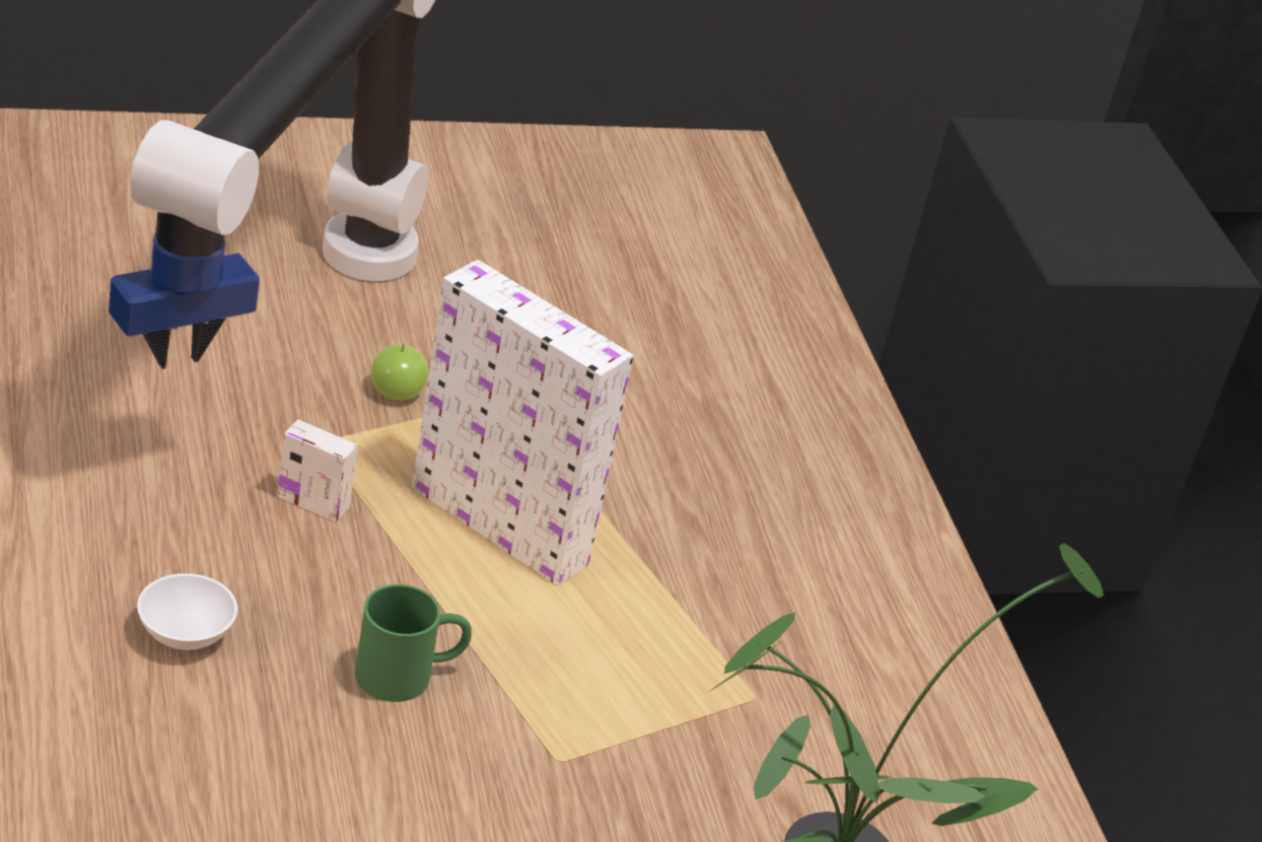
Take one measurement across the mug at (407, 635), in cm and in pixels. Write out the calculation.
Physical size ≈ 11.0 cm
Endpoints: (369, 693), (433, 597)
Size in the image = √((433 − 369)² + (693 − 597)²) = 115 px
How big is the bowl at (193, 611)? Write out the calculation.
Physical size ≈ 9.4 cm
Endpoints: (138, 611), (237, 611)
Size in the image = 237 − 138 = 99 px
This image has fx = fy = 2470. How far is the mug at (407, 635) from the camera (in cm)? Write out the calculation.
Distance = focal length × physical size ÷ size in the image = 2470 × 11.0 ÷ 115 = 236.3 cm
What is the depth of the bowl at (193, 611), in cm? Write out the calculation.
Distance = focal length × physical size ÷ size in the image = 2470 × 9.4 ÷ 99 = 234.5 cm
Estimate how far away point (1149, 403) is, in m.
3.795
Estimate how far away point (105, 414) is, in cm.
265.4
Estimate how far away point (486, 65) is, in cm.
505.7
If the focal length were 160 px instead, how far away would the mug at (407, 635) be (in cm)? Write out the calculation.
Distance = focal length × physical size ÷ size in the image = 160 × 11.0 ÷ 115 = 15.3 cm
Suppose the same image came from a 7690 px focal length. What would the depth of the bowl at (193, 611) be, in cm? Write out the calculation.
Distance = focal length × physical size ÷ size in the image = 7690 × 9.4 ÷ 99 = 730.2 cm
